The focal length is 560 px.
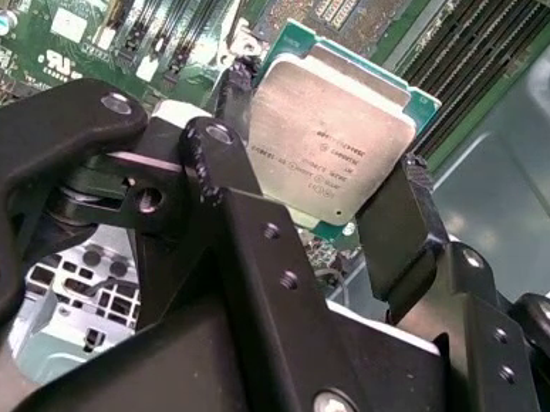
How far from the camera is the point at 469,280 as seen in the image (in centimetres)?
11.4

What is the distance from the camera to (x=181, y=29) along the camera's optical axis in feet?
0.782

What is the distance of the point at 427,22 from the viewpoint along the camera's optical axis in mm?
237

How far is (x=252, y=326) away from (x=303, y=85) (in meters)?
0.078

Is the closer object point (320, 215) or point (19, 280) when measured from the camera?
point (19, 280)

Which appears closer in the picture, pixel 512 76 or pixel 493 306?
pixel 493 306

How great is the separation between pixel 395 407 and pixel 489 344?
0.91 inches

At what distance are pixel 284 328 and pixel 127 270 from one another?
28.2 centimetres

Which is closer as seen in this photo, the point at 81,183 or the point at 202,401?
the point at 202,401

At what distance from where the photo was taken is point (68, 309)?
9.63 inches

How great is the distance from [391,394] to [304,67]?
0.080 m

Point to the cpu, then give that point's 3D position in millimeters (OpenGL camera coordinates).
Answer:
[344, 112], at (17, 23, -140)

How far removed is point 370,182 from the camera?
15.2 centimetres

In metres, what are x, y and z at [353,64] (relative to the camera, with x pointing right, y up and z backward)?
(0.020, 0.035, -0.139)

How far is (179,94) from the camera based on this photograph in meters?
0.261

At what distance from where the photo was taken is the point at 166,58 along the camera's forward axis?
24.5 cm

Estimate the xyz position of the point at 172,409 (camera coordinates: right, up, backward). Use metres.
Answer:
(-0.011, -0.022, -0.063)

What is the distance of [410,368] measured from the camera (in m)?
0.088
